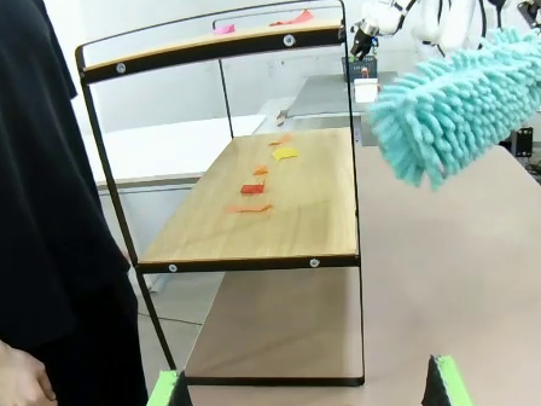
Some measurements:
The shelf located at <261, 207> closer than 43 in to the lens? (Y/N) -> Y
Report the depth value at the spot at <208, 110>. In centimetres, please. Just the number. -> 301.9
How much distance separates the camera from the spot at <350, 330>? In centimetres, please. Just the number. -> 49.9
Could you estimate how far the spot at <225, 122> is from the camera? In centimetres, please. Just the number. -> 155.8
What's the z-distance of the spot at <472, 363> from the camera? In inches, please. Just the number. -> 16.4
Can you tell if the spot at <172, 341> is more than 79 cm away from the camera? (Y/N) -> Y
